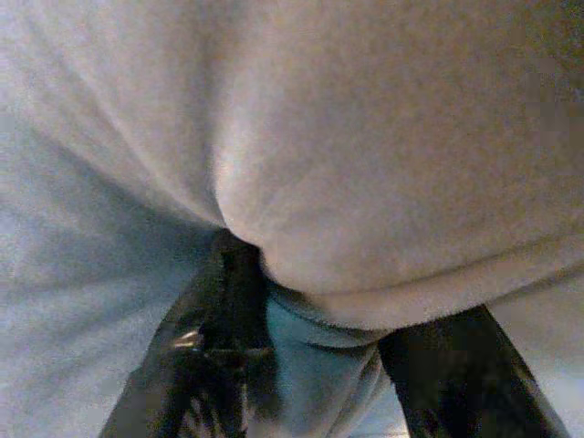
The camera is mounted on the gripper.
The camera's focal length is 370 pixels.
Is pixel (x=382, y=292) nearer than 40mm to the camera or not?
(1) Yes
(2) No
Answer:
2
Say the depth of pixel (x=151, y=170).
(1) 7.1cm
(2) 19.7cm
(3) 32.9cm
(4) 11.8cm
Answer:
1
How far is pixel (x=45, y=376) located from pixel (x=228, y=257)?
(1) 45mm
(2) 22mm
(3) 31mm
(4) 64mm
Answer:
4
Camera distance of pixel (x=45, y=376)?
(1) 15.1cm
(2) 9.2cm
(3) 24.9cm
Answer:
2
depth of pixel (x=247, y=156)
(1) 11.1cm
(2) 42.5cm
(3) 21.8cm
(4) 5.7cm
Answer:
4
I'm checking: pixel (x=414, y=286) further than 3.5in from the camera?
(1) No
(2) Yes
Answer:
1
